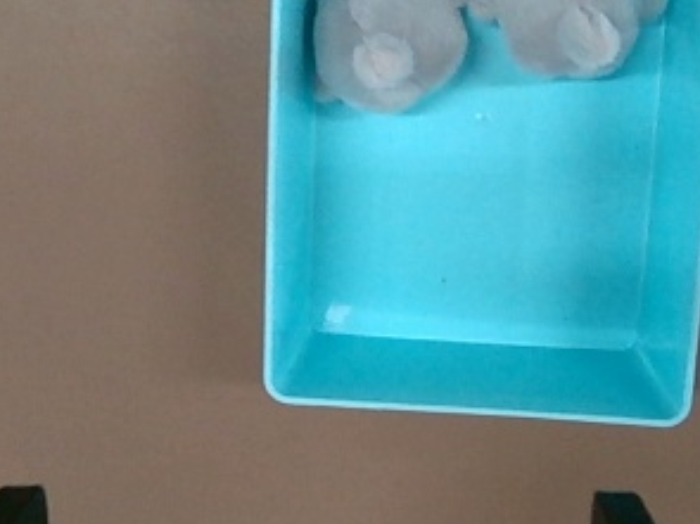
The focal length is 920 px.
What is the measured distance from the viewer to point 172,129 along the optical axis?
23.92 inches

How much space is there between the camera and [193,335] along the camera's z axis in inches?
25.17

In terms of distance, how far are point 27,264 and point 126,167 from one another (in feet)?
0.327

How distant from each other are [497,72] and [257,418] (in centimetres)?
28.7

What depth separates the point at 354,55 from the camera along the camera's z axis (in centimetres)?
50.6

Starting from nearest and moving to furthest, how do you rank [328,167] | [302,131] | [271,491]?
[302,131] → [328,167] → [271,491]

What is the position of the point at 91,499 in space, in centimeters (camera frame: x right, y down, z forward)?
(-18.4, 16.9, 67.4)

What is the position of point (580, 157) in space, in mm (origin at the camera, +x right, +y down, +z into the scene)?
(149, -68, 589)

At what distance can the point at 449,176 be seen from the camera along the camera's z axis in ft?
1.967

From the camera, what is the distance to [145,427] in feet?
2.158

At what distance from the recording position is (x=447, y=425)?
63.8 cm

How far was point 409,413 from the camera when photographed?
638 mm

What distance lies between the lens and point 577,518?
0.645 m

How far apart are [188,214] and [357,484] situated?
8.71 inches

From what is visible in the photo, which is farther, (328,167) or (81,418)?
(81,418)

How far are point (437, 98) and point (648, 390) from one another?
0.736ft

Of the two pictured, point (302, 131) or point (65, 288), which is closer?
point (302, 131)

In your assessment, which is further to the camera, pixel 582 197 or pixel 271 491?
pixel 271 491

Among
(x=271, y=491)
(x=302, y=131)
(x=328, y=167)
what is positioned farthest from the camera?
(x=271, y=491)

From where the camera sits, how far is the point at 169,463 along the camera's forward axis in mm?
663

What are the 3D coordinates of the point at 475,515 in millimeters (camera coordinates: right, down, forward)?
(88, 176, 651)

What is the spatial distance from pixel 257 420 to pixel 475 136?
0.247m

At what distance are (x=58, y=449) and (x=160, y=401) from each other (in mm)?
84
